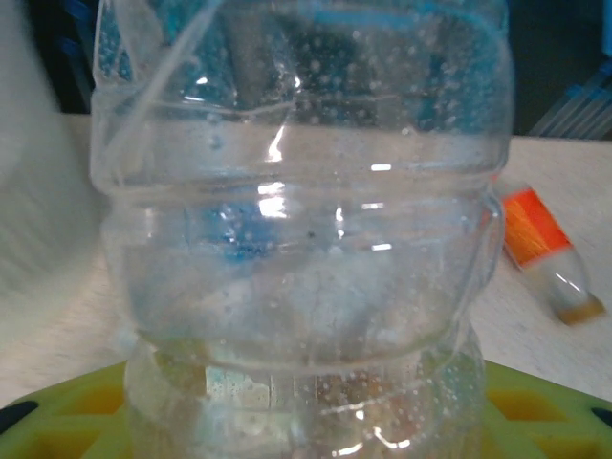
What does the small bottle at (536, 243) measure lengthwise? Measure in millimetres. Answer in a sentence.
The length of the small bottle at (536, 243) is about 201 mm.
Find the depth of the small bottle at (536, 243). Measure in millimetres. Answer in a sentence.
The small bottle at (536, 243) sits 393 mm from the camera.
